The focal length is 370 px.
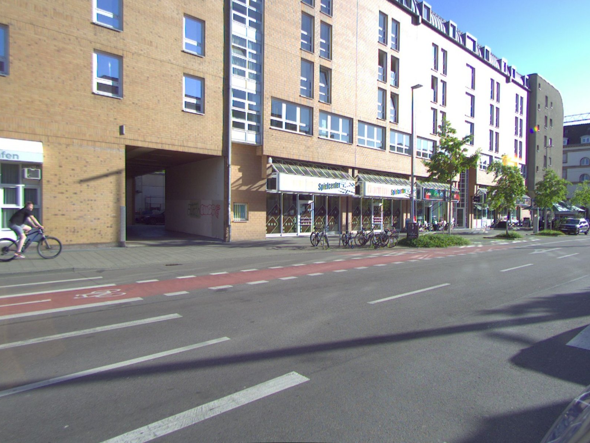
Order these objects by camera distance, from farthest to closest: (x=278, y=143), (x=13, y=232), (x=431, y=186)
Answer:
(x=431, y=186) → (x=278, y=143) → (x=13, y=232)

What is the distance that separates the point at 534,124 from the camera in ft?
160

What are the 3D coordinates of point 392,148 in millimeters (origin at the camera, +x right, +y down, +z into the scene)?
(8639, -6242, 32367)

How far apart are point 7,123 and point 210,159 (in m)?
9.13

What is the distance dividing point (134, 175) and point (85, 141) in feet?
57.4

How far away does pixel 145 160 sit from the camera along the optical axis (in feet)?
72.3

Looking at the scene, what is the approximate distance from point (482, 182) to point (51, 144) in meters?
40.2

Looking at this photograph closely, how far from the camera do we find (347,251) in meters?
16.5

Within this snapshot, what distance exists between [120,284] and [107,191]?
8625 millimetres

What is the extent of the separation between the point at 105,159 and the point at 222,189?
230 inches

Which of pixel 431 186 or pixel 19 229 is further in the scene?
pixel 431 186

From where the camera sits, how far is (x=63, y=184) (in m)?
14.3

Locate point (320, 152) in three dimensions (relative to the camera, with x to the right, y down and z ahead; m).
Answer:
(1.67, -4.26, 23.51)

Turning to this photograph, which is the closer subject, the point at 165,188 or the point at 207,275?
the point at 207,275

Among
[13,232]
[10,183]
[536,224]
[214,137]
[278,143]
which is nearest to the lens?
[13,232]

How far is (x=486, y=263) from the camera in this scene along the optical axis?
1211cm

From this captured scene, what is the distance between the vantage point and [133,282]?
27.7 ft

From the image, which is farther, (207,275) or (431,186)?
(431,186)

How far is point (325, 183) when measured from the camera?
23151 mm

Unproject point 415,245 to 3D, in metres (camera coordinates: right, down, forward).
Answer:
(6.46, 1.23, 19.68)

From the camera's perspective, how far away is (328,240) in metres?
21.2

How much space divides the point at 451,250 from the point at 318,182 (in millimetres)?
8811

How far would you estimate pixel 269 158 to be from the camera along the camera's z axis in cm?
2094
